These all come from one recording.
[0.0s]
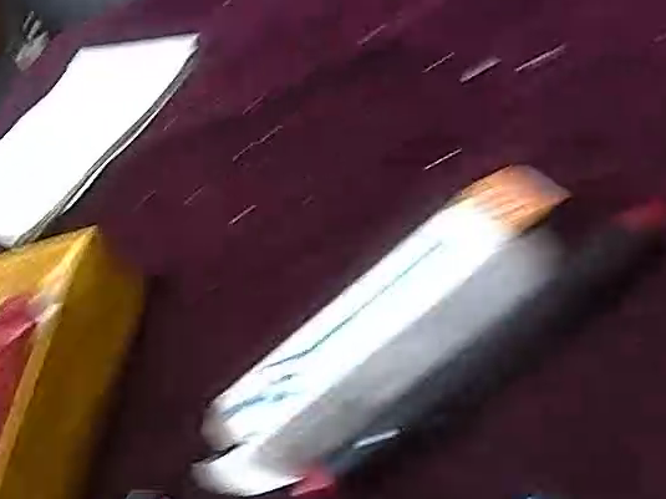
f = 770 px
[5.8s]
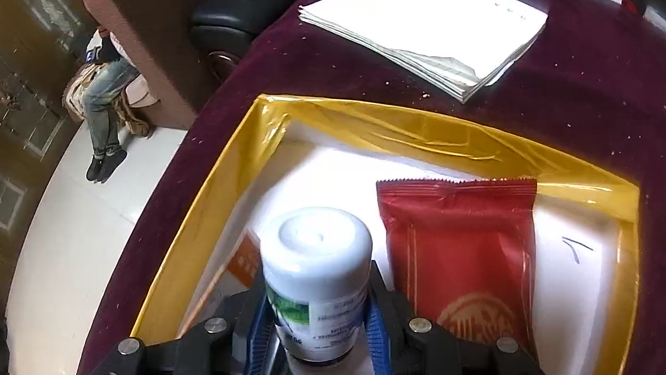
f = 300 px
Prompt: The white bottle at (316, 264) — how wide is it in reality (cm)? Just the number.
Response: 3.1

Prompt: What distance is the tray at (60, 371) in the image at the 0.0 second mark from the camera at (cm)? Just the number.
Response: 30.1

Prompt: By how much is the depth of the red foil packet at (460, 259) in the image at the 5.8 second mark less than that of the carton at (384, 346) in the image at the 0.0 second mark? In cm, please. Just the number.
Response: 13.5

